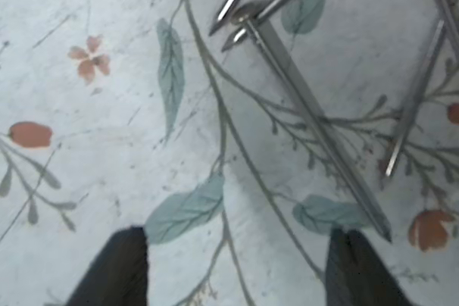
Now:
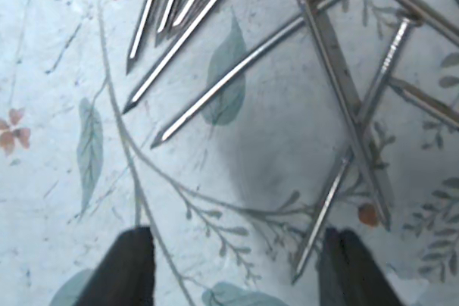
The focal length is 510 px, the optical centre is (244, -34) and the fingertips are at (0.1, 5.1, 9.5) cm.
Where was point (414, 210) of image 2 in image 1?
out of view
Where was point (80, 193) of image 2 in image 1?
[164, 117]
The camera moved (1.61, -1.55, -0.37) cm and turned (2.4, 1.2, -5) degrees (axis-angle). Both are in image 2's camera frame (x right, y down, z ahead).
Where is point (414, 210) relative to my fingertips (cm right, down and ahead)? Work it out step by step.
Match in image 1: out of view, so can't triangulate
Estimated depth ≈ 13.5 cm
Right of the camera ≈ 4.5 cm
Down from the camera ≈ 6.0 cm
Offset = (right, down, depth) - fingertips = (4.5, 6.0, 13.5) - (0.1, 5.1, 9.5) = (4.4, 0.9, 4.0) cm
Between the fingers? no
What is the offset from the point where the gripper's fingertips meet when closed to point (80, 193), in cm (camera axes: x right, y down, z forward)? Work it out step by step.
Match in image 1: (164, 117)
Lens distortion: small, but non-square pixels can throw off triangulation
Estimated depth ≈ 13.3 cm
Right of the camera ≈ -4.3 cm
Down from the camera ≈ 5.5 cm
Offset = (right, down, depth) - fingertips = (-4.3, 5.5, 13.3) - (0.1, 5.1, 9.5) = (-4.4, 0.4, 3.8) cm
Between the fingers? no
